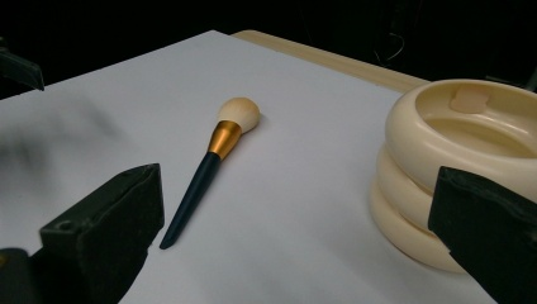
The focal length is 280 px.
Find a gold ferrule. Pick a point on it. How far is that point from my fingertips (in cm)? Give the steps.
Where the fingertips would meet: at (290, 168), depth ≈ 11.2 cm
Gold ferrule: at (226, 133), depth ≈ 28.9 cm
Forward = object depth − fingertip depth = 28.9 − 11.2 = 17.7 cm
Right of the fingertips ≈ -5.3 cm
Down from the fingertips ≈ -2.6 cm
Total distance = √(forward² + right² + down²) = √(17.7² + (-5.3)² + (-2.6)²) = 18.7 cm
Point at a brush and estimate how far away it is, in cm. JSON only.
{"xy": [240, 115], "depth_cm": 30.4}
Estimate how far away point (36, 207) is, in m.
0.259
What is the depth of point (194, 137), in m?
0.321
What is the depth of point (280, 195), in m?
0.246
